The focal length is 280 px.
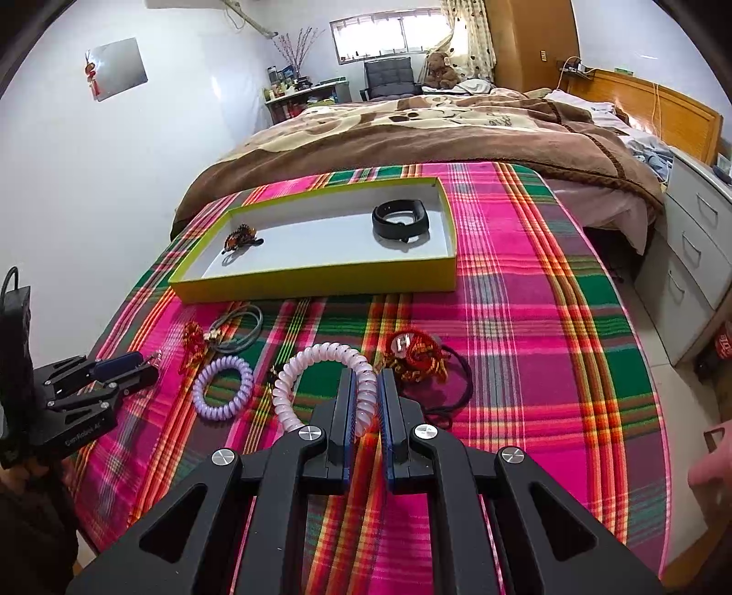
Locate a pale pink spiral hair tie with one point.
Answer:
(320, 366)

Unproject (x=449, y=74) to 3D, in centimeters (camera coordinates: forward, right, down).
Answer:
(182.6, 78.4, -212.8)

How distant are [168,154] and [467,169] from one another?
177.2cm

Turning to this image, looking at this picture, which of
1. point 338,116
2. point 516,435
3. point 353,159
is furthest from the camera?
point 338,116

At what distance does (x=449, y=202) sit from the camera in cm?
29.9

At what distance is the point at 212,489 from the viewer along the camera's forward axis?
52mm

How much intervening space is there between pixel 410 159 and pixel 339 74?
8.235 feet

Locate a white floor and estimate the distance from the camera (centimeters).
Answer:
[320, 238], 29.2 centimeters

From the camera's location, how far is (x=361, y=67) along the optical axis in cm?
206.5

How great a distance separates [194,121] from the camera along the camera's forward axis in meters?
1.360

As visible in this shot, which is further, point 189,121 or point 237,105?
point 237,105

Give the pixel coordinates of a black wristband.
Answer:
(401,220)

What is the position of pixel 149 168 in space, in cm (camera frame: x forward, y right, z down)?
(111.9, -123.5, -79.7)

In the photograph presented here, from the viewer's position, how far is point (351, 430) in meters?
0.082

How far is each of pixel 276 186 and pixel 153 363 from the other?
36.2cm

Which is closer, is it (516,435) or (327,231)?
(516,435)

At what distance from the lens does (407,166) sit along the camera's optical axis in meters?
0.398

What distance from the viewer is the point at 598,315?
158mm

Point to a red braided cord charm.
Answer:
(419, 355)

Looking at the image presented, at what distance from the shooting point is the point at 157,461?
0.144 m

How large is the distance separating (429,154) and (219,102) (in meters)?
1.961
